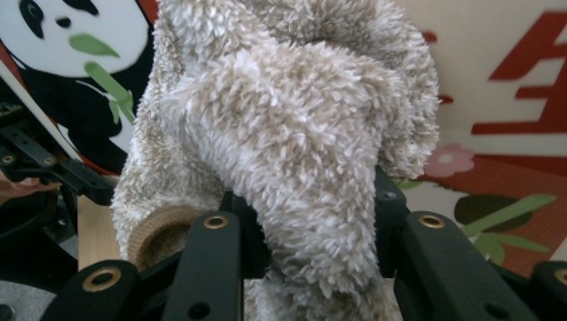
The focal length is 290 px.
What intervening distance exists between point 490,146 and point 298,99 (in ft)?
0.290

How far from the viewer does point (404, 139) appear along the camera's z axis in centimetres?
9.1

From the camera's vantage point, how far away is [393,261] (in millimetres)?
79

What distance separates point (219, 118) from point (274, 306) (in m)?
0.055

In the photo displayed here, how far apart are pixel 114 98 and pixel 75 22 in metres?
0.039

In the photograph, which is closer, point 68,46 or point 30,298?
point 68,46

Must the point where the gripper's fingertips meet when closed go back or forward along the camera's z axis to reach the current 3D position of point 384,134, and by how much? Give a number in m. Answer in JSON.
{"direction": "back", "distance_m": 0.025}

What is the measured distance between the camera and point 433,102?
89 mm

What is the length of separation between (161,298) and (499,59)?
12.0cm

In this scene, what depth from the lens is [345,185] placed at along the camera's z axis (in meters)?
0.074

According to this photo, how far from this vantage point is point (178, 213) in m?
0.098

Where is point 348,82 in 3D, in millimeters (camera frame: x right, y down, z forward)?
(18, -21, 77)

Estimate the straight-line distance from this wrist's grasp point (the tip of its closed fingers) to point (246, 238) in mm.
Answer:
40

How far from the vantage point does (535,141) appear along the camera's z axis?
0.355 ft

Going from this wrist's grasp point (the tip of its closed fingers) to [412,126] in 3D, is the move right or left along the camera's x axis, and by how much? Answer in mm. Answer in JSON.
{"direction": "right", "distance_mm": 32}

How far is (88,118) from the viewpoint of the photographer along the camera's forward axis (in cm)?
17.4

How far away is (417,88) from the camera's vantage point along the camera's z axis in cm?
8.8

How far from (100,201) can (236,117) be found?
180mm

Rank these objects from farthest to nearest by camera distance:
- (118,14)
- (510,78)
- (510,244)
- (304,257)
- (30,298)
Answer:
1. (30,298)
2. (510,244)
3. (118,14)
4. (510,78)
5. (304,257)

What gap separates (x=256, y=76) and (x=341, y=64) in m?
0.023

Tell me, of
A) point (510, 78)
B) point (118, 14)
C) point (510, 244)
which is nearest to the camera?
point (510, 78)

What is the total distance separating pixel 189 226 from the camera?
0.102m

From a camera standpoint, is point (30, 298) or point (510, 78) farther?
point (30, 298)

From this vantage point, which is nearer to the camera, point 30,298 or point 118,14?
point 118,14

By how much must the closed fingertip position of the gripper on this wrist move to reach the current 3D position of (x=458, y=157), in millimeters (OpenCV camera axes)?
(66, -10, 10)

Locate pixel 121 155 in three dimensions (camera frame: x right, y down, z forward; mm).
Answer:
(-105, -4, 189)

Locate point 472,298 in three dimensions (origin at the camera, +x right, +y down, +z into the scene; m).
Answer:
(0.033, 0.024, 0.049)
